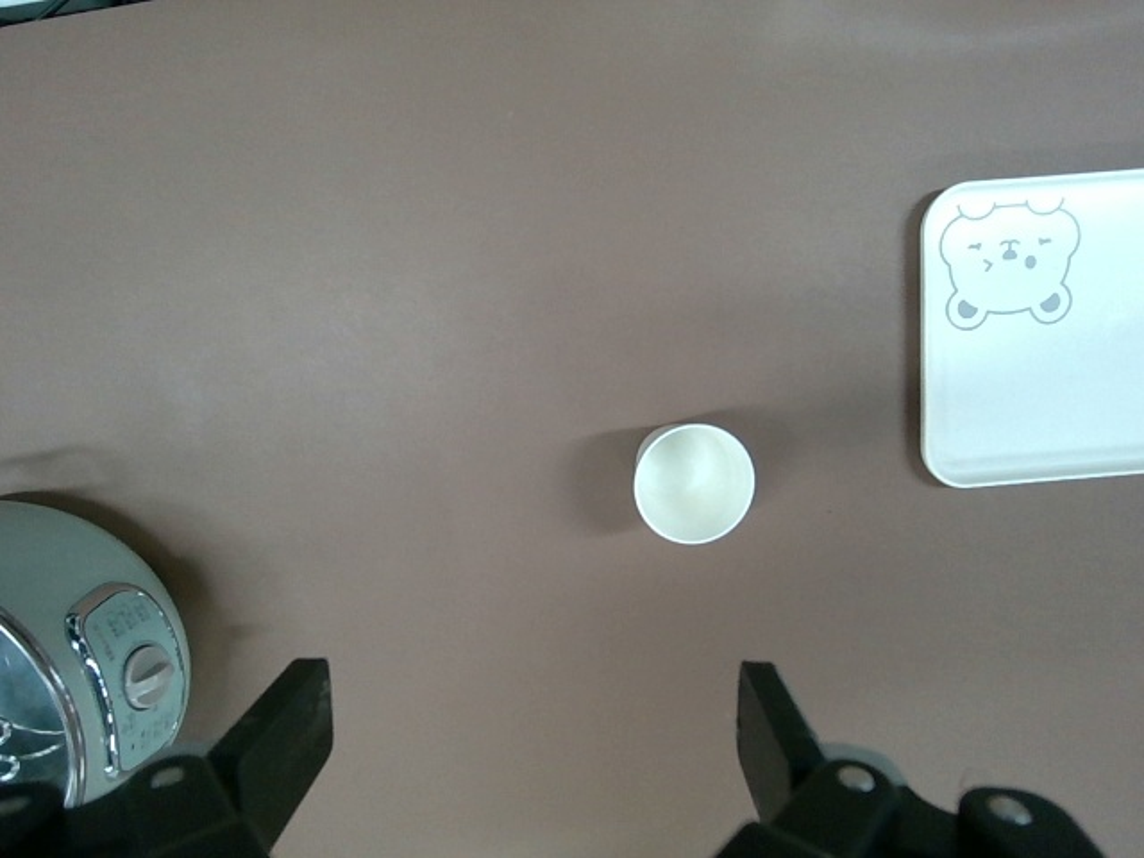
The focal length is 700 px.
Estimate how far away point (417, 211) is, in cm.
49.3
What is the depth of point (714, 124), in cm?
48.8
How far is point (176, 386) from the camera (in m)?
0.51
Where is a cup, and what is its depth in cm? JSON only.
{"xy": [692, 465], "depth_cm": 52.1}
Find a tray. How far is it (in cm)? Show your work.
Pixel: (1030, 260)
Endpoints: (1032, 179), (1032, 481)
Size in pixels = 481 − 179 = 302 px
Actual size ≈ 22.2 cm
Distance from the camera = focal length × actual size ÷ size in pixels = 700 × 22.2 ÷ 302 = 51.5 cm
